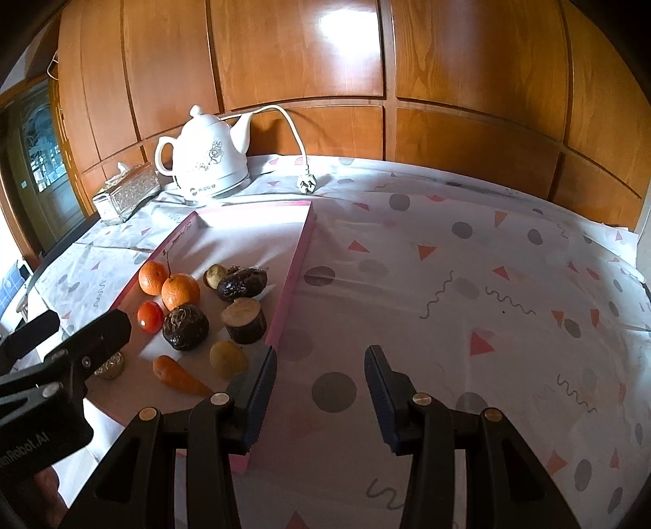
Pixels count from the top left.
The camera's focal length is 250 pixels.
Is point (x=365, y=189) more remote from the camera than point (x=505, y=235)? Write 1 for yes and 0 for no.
1
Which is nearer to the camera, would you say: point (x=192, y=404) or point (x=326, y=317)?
Point (x=192, y=404)
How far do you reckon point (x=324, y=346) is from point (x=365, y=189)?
Around 31.3 cm
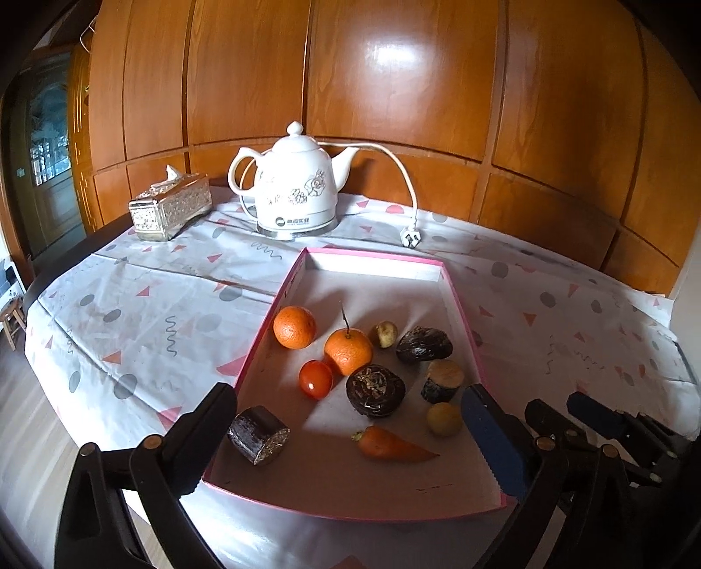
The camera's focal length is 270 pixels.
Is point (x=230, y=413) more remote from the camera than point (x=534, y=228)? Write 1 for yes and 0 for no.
0
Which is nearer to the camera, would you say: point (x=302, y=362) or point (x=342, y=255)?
Point (x=302, y=362)
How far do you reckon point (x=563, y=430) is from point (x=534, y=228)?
Around 52.6 cm
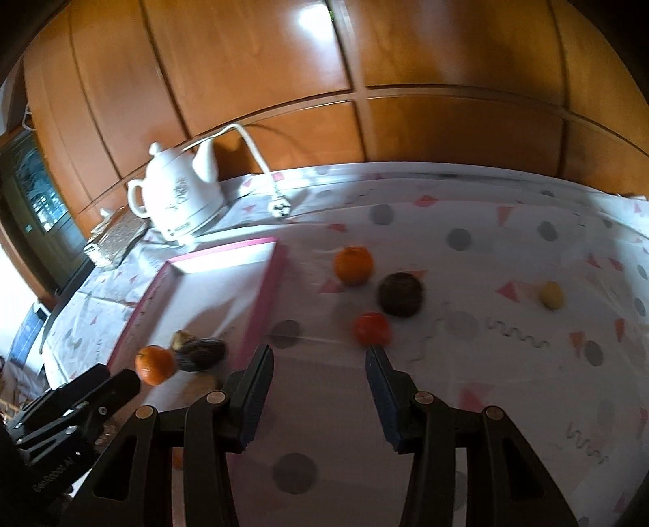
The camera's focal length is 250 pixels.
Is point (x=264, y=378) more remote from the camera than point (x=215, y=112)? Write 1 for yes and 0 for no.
0
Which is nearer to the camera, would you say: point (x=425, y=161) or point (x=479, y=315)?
Point (x=479, y=315)
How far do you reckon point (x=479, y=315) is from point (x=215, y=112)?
Around 56.0 cm
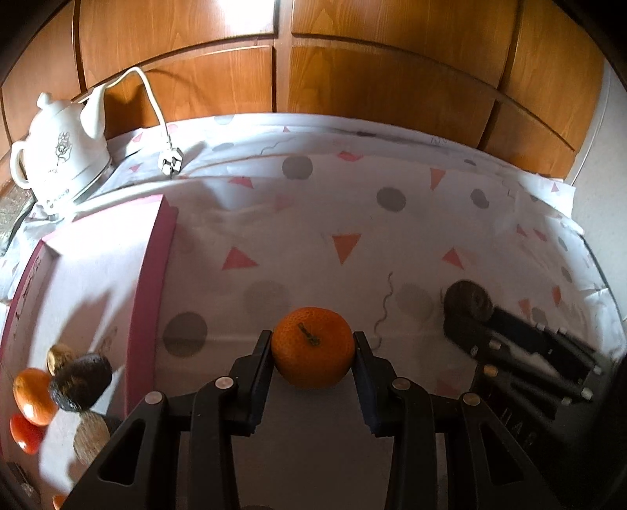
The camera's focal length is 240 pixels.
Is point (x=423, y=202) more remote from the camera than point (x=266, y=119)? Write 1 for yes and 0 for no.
0
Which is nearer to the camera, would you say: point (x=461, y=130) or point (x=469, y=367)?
Point (x=469, y=367)
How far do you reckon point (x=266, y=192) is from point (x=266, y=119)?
Around 17.0 cm
